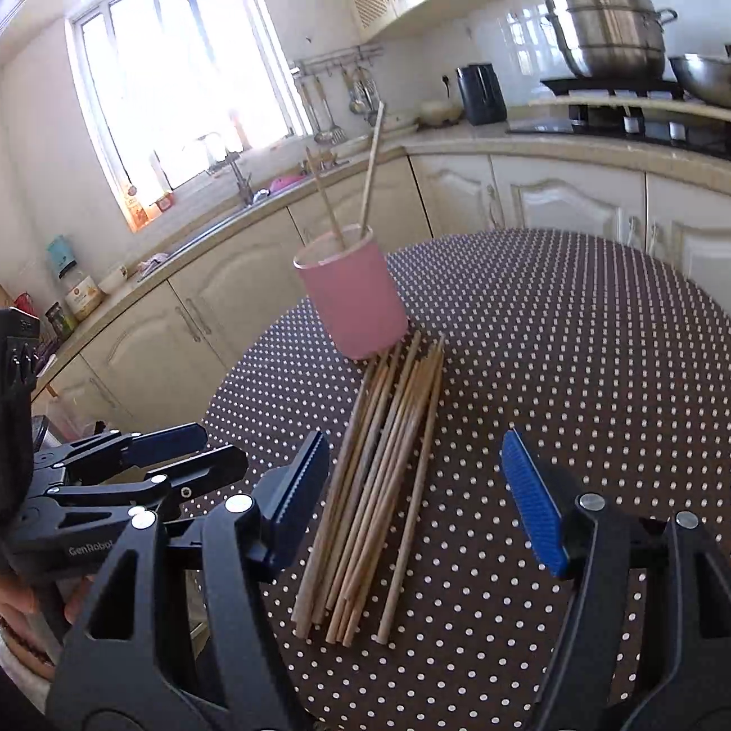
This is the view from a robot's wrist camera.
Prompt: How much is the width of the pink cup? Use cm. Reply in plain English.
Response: Something like 7.6 centimeters.

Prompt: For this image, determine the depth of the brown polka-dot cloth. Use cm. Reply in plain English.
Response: About 27.1 centimeters from the camera.

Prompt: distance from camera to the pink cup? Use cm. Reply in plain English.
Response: It's 29.2 centimeters away.

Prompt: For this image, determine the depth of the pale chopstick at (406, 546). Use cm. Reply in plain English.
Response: Roughly 18.4 centimeters.

